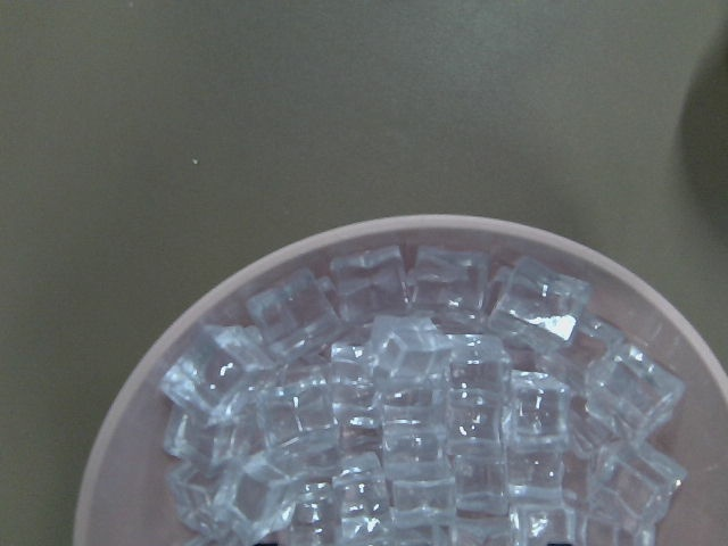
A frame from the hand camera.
Depth reading at point (9, 383)? Answer in centimetres. Just the number. -> 23.4
Pick the farther one: point (163, 458) or point (604, 59). -> point (604, 59)
How far away from the viewer does point (579, 489) sit? Answer in centimetres. Just the number. -> 19.6
